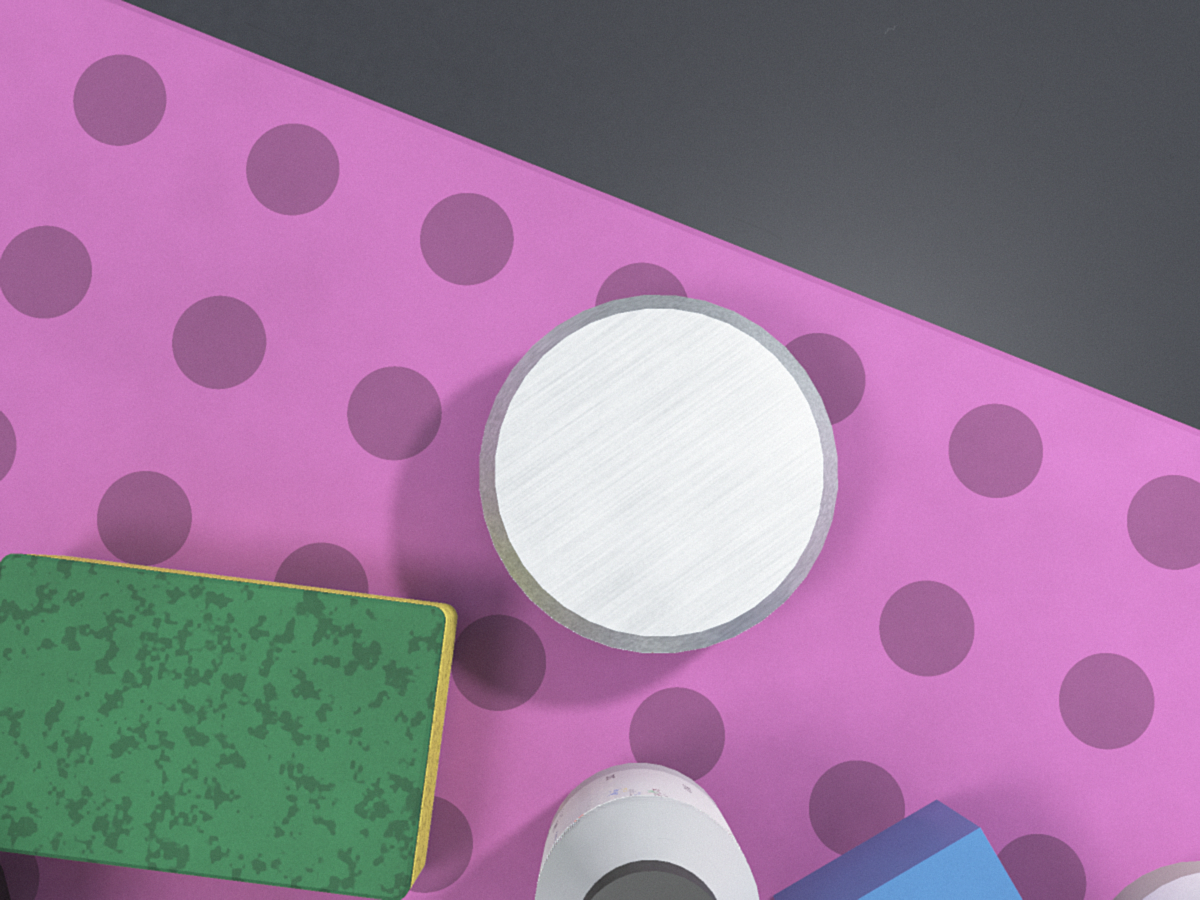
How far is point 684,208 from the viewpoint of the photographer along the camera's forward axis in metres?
1.24

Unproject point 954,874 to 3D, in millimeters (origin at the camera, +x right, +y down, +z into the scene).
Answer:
(79, 94, 376)

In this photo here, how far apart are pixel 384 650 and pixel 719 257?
0.437 ft

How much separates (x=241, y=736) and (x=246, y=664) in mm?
16

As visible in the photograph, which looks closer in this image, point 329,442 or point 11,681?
point 11,681

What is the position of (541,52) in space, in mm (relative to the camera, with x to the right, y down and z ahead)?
(-43, -293, 1249)

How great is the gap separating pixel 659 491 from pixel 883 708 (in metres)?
0.09

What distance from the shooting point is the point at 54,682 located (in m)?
0.39

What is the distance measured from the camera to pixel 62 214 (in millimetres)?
437

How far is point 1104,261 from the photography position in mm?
1237

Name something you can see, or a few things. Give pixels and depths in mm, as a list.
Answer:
- can [658,474]: 397 mm

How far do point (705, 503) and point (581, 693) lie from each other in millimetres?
65

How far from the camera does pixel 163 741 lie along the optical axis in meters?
0.39

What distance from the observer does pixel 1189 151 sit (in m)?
1.24

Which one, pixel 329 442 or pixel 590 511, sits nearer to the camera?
pixel 590 511

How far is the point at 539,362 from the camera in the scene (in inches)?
15.69

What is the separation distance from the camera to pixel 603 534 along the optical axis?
39.5cm
